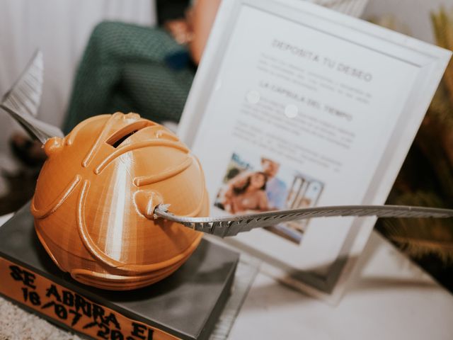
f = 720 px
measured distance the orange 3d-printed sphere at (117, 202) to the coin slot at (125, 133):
6.9 cm
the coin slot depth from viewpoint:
64.0 cm
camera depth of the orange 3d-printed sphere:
60.4 cm
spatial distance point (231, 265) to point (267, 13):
26.8 cm
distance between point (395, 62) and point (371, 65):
2.4 cm
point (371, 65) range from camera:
74.0 cm
